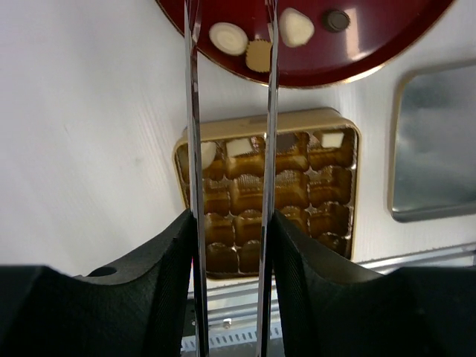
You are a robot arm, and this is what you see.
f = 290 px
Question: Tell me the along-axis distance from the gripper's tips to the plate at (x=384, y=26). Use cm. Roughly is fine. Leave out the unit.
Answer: 21

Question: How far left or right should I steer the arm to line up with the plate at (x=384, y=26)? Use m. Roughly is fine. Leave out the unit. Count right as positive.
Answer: 0.14

